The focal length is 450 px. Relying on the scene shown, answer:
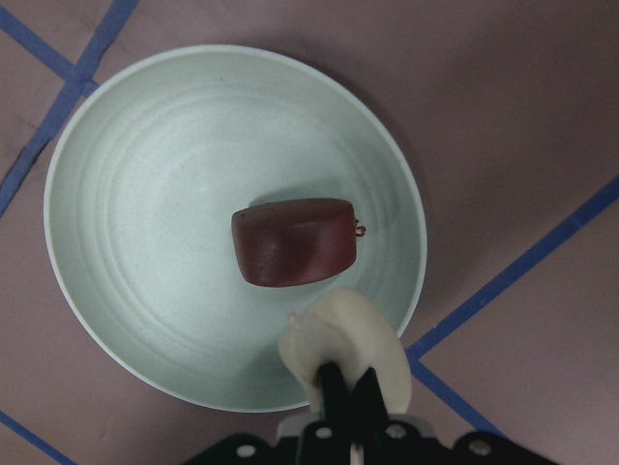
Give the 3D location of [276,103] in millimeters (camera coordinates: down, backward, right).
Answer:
(-63, -219, -18)

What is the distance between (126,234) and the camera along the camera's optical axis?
0.828 ft

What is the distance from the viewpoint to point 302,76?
199 mm

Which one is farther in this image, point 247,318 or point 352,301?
point 247,318

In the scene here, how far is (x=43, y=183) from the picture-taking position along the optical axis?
0.252m

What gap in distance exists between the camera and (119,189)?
0.243m

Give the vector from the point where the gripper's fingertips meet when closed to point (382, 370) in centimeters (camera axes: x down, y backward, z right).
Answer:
(-0.9, -0.1, 1.3)

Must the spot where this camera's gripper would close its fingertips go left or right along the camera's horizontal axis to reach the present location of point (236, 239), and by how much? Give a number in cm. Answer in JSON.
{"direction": "left", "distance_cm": 4.9}

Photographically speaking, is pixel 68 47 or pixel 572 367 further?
pixel 572 367

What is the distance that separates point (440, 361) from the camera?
0.880ft

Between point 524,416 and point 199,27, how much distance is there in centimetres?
28.9

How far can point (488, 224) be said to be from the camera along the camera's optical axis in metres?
0.237

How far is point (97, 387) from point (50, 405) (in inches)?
1.62

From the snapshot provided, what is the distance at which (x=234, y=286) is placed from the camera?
25.8cm

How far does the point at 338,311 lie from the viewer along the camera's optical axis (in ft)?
0.567

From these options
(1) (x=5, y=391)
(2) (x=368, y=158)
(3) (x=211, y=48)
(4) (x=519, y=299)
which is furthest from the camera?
(1) (x=5, y=391)

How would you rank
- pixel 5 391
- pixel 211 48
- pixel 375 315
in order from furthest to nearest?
pixel 5 391 > pixel 211 48 > pixel 375 315

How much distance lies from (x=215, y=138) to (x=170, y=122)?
0.023 metres

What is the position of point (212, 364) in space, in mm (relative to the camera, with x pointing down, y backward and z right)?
(79, -266, -60)

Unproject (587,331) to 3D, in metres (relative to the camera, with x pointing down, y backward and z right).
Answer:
(0.057, -0.253, 0.155)

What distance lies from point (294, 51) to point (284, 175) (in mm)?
61

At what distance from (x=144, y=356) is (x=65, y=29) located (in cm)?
18.0

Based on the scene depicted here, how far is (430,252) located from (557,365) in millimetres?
105

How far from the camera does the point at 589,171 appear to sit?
0.733 ft

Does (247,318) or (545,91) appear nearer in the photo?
(545,91)

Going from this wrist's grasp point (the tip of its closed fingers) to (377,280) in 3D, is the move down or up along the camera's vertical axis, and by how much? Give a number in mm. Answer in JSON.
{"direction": "up", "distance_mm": 32}

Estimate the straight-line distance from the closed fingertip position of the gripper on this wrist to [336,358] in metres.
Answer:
0.013
